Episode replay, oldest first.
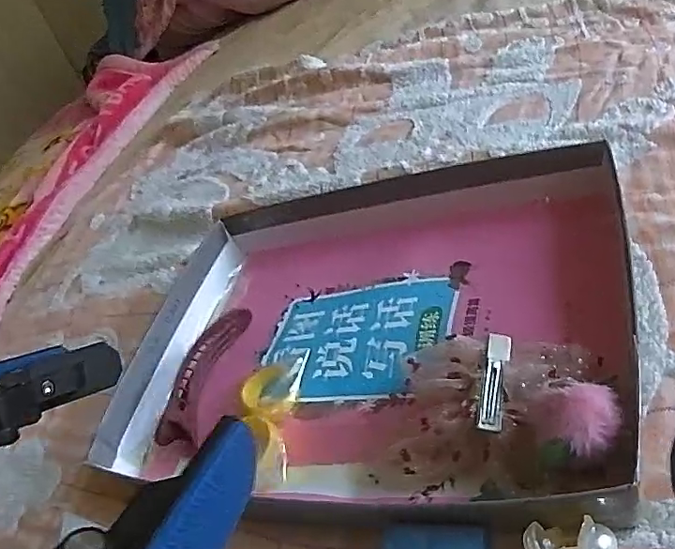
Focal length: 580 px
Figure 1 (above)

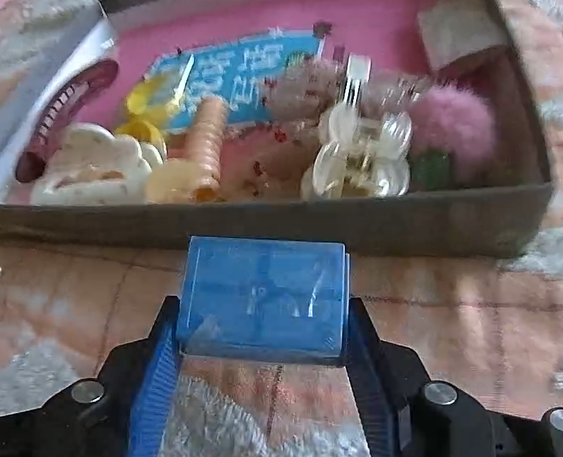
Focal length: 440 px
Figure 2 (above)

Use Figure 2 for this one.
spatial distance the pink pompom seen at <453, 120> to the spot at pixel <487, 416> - 10.4 cm
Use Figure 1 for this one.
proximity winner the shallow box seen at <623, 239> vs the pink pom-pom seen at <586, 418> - the pink pom-pom
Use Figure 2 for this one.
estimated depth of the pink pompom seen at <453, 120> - 14.0 cm
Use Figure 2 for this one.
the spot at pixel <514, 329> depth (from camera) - 13.2 cm
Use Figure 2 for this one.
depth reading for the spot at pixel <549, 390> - 11.8 cm
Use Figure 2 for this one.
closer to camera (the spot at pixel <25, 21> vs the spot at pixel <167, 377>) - the spot at pixel <167, 377>
